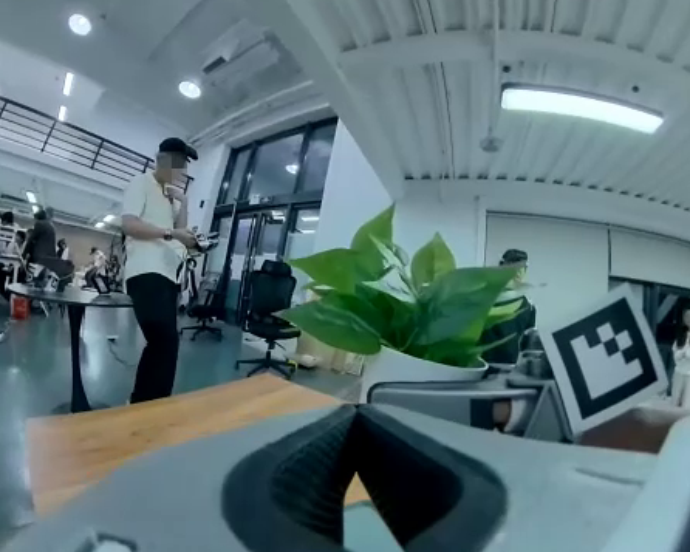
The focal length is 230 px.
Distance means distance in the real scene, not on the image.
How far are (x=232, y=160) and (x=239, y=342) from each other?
4.859 meters

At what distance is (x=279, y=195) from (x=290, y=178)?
470 millimetres

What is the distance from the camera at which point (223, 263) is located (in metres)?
4.980

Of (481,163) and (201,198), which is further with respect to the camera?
(201,198)

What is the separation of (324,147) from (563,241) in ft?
14.407

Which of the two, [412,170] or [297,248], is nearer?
[412,170]

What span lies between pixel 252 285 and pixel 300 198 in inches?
91.75

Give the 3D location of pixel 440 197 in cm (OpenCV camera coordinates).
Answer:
(125.7, -107.3, 292.2)

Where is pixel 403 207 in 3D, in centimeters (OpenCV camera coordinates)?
(79.7, -95.6, 314.4)

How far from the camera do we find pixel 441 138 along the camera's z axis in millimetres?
2118

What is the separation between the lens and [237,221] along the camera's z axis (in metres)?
5.063

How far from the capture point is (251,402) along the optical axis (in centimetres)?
77.9

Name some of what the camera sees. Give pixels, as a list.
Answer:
- plant (398, 306)

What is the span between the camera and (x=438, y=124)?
193.1 centimetres

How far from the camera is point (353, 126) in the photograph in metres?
1.877

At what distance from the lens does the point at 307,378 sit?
2442 millimetres

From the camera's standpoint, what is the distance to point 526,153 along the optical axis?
195.8 cm

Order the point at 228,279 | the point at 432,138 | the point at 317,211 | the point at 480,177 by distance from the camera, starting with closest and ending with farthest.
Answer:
1. the point at 432,138
2. the point at 480,177
3. the point at 317,211
4. the point at 228,279
